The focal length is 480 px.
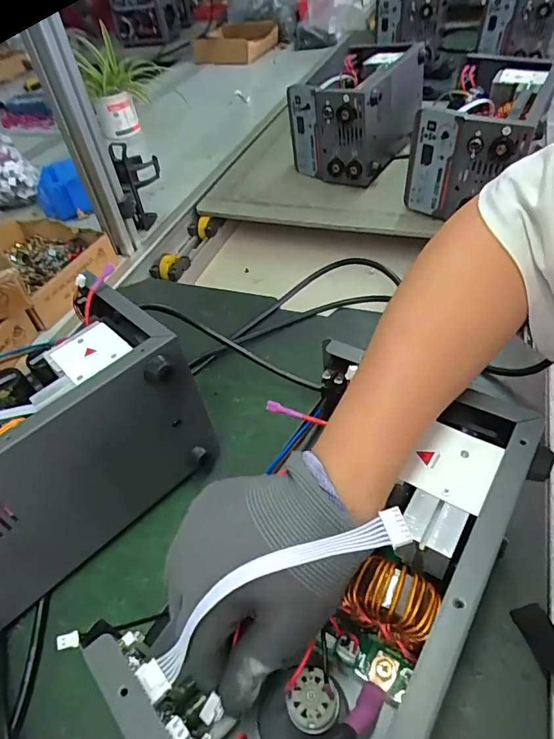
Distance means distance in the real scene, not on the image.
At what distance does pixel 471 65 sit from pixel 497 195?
0.736 meters

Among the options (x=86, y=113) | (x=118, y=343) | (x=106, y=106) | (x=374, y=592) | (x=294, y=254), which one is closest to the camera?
(x=374, y=592)

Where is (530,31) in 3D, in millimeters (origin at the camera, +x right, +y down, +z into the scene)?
(626, -836, 1179)

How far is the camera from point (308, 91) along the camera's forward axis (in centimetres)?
81.9

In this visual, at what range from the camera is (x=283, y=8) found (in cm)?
169.0

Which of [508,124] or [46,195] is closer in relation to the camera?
[508,124]

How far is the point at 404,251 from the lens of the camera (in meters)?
0.803

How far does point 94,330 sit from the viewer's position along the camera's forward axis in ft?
1.352

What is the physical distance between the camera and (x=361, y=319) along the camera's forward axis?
62.3cm

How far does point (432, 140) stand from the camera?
70.9cm

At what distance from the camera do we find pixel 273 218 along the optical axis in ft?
2.785

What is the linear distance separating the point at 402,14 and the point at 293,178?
737 mm

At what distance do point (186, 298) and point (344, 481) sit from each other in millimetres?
490

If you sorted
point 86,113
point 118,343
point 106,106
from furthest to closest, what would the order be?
point 106,106 → point 86,113 → point 118,343

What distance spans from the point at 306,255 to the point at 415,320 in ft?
2.075

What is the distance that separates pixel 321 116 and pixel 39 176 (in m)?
0.553

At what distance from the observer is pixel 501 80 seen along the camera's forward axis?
806 mm

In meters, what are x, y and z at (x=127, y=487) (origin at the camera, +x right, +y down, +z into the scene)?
(-0.133, 0.105, 0.425)

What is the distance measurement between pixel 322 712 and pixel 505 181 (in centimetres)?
31.7

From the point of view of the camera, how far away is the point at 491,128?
65.1 centimetres

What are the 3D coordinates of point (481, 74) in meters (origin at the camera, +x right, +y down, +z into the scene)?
(0.357, -0.515, 0.831)

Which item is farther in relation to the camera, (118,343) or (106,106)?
(106,106)

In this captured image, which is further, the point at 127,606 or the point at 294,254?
the point at 294,254
